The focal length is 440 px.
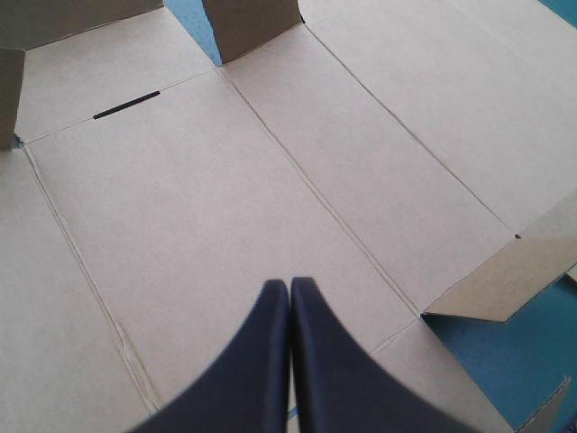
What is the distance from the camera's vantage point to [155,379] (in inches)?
11.31

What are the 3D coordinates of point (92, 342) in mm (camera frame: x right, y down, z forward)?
(-127, 98, 297)

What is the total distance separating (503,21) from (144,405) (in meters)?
0.519

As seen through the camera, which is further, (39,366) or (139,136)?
(139,136)

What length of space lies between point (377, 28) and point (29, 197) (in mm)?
374

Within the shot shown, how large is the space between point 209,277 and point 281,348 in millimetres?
249

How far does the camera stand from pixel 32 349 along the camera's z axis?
11.50 inches

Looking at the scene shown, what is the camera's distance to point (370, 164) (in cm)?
38.6

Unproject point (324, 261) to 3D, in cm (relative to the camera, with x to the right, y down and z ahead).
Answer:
(3.0, 5.1, 33.7)

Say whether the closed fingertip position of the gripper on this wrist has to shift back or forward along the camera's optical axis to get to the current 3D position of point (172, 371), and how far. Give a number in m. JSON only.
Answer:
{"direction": "forward", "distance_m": 0.170}

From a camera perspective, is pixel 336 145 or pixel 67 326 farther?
pixel 336 145

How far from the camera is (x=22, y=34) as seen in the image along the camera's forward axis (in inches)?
17.05

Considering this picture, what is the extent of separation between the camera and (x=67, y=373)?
11.29 inches

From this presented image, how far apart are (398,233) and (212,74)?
22.9 cm

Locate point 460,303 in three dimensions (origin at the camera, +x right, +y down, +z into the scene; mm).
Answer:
(120, 75, 307)

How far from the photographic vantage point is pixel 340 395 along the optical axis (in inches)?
2.61

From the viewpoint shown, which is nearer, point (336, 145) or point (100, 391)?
point (100, 391)

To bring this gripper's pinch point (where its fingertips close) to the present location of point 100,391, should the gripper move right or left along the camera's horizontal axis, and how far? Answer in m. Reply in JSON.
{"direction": "left", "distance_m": 0.117}

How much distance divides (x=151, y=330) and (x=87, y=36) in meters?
0.301

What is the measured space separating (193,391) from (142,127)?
0.349m

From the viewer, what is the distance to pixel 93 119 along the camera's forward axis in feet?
1.280

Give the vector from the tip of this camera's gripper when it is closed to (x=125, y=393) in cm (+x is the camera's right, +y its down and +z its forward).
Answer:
(-10.2, 9.5, 16.4)

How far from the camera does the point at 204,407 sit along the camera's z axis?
0.211 ft

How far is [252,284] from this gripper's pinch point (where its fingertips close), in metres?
0.209

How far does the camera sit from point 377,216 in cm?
36.1
